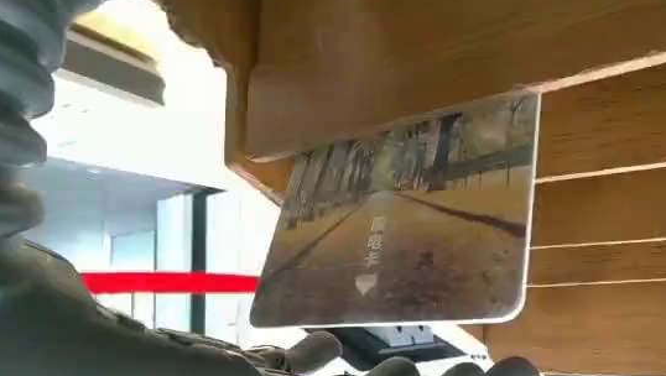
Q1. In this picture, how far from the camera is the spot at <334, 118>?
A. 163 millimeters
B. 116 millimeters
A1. B

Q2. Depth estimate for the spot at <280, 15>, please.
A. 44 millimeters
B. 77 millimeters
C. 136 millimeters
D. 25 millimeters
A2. C

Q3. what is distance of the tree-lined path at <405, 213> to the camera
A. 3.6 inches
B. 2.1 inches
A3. A

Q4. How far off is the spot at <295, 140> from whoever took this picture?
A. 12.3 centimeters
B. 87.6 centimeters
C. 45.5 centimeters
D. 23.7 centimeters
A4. A

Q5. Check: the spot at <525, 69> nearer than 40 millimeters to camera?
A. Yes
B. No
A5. B

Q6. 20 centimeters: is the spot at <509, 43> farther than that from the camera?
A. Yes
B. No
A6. B

